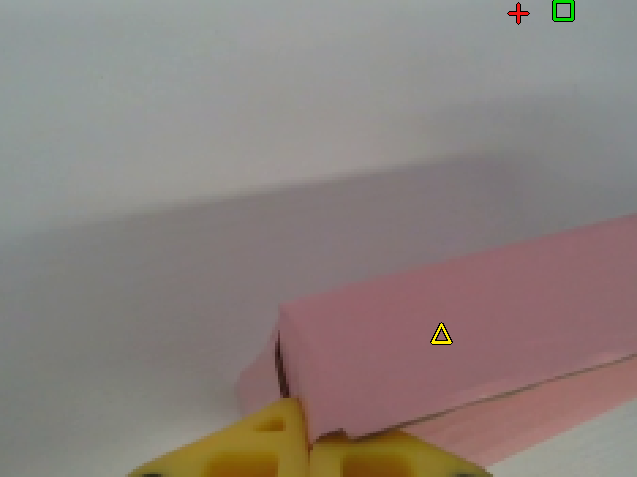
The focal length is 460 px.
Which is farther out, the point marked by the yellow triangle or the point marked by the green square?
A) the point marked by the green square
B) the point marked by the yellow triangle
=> A) the point marked by the green square
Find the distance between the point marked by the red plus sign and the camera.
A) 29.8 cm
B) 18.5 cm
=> A) 29.8 cm
